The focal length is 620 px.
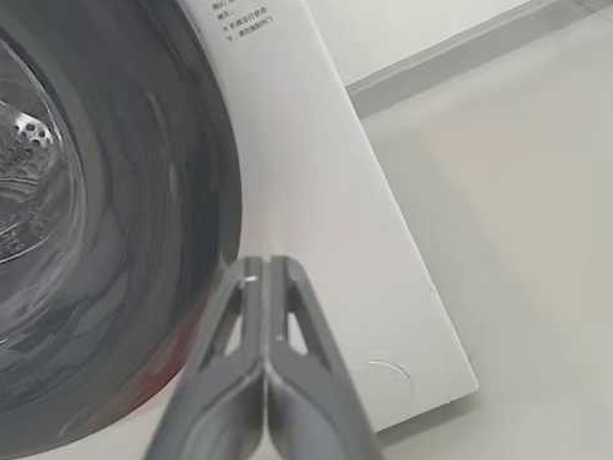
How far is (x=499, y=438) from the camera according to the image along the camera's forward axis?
0.573m

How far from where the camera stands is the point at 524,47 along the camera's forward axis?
1.094 meters

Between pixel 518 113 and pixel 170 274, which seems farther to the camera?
pixel 518 113

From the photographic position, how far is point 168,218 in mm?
404

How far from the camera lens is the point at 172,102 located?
366 mm

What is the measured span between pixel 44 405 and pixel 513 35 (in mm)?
963

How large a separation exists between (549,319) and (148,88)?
0.480 metres

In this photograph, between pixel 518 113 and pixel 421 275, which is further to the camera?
pixel 518 113

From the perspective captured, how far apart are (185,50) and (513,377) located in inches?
17.82

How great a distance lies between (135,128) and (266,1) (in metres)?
0.108

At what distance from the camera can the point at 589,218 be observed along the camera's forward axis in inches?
28.60

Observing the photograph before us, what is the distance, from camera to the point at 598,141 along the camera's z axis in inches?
32.44

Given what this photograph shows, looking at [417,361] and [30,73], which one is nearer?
[30,73]

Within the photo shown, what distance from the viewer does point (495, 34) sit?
1085 mm

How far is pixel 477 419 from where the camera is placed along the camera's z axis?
0.597 m

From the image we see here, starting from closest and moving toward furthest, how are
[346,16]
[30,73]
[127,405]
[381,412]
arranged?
[30,73], [127,405], [381,412], [346,16]

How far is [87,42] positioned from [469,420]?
1.562 feet

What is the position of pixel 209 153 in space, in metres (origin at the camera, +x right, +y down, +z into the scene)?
(-0.059, -0.046, 0.382)

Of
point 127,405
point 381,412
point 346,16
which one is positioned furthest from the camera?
point 346,16

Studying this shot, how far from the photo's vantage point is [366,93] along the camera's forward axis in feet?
3.427

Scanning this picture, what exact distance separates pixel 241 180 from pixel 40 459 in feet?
1.074

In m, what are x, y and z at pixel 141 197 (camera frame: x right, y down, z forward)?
(-0.106, -0.020, 0.400)

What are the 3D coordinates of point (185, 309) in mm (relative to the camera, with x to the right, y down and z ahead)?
(-84, 56, 428)
